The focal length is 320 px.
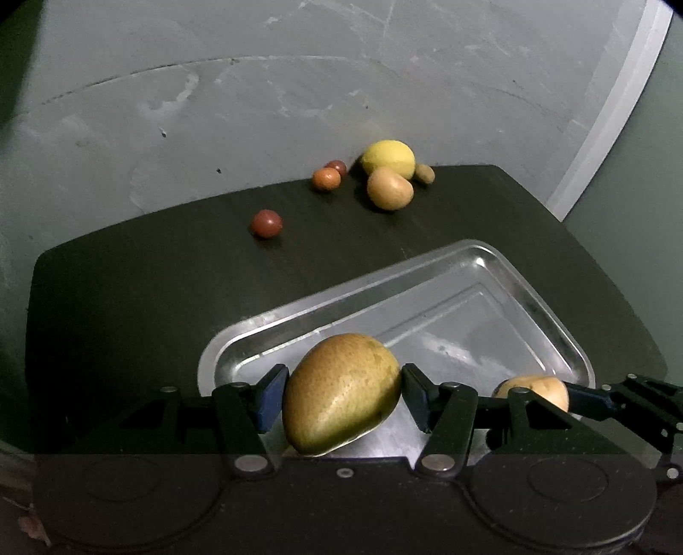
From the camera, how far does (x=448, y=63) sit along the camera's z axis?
0.937ft

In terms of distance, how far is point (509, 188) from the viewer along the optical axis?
0.432 metres

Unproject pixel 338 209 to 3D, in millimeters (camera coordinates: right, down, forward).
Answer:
(-10, -83, 297)

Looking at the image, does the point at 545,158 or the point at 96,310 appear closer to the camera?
the point at 96,310

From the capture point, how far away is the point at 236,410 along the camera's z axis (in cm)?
8.3

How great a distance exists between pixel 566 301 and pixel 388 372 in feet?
0.904

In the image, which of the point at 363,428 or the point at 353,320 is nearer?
the point at 363,428

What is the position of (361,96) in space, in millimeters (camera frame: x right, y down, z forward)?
(12, -205, 282)

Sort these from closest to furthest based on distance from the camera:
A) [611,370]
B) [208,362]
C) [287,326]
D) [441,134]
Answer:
[208,362] → [287,326] → [611,370] → [441,134]

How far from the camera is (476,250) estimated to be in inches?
11.29

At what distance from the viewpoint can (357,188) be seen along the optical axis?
0.328m

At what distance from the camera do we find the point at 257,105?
0.800 ft

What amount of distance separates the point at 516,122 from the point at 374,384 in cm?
49.2

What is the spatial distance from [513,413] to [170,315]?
0.665 feet

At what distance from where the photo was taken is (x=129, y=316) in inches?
7.17

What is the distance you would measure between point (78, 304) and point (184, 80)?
0.197m

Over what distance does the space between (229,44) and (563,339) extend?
1.275ft

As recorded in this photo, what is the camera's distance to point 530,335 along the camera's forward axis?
0.813 ft

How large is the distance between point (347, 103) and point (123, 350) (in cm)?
29.5

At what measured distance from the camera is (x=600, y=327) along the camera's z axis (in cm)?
28.2

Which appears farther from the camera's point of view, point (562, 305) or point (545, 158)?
point (545, 158)

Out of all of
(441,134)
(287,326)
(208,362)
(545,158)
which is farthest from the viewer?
(545,158)

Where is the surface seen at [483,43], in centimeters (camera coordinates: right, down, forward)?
(16.5, -31.2, 27.6)
